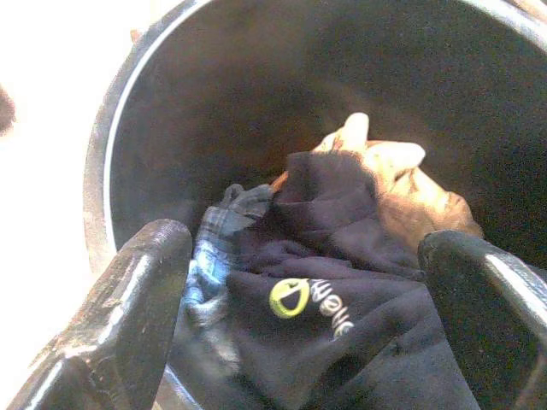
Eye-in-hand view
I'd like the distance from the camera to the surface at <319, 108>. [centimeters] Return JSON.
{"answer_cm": 33.5}

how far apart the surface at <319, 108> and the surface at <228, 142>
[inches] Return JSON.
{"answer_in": 3.7}

